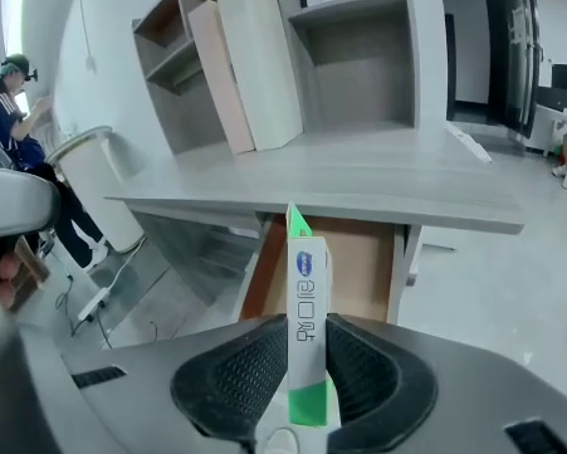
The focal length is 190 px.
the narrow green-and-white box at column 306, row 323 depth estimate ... 0.101 meters
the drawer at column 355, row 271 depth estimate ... 0.251 meters
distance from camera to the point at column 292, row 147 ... 0.334 meters
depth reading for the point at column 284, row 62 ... 0.325 meters
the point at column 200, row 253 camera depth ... 0.895 meters
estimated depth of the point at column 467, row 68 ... 1.554 meters
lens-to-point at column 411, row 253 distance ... 0.184 meters
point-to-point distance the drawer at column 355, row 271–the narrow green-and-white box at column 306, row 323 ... 0.174 meters
